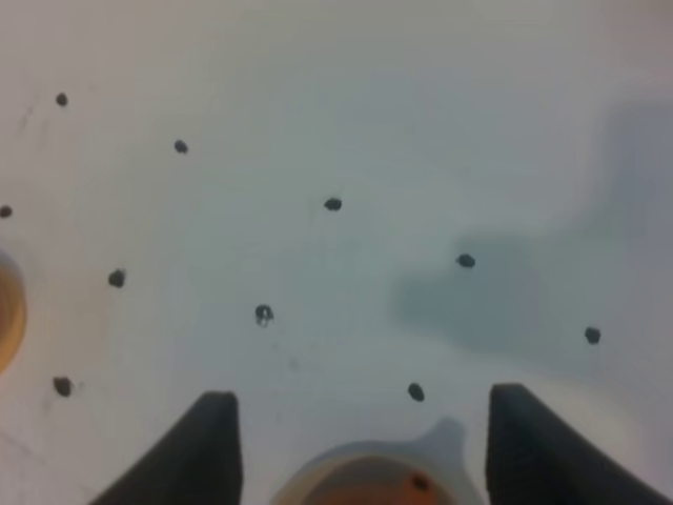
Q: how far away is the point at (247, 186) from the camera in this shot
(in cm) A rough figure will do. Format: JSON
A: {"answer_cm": 35}
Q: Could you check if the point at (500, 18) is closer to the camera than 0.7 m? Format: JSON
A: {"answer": true}
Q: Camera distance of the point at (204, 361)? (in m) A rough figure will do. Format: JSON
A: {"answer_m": 0.33}
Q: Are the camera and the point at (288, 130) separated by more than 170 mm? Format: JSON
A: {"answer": true}
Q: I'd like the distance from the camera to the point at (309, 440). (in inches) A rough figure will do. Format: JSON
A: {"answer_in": 13}
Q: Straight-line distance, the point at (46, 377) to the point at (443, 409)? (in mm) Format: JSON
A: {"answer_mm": 204}
